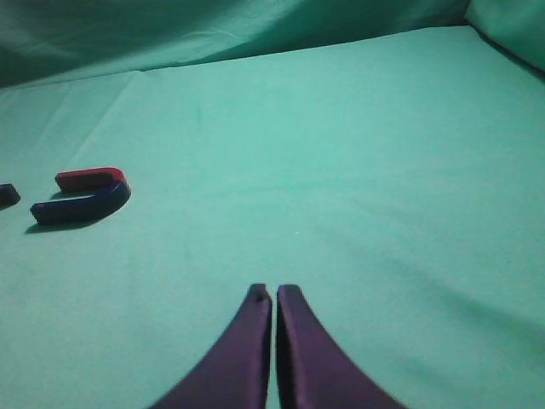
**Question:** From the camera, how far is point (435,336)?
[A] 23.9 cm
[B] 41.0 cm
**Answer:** A

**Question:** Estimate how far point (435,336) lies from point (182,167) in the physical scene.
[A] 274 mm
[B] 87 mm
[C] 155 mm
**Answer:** A

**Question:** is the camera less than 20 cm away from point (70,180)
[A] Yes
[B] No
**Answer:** B

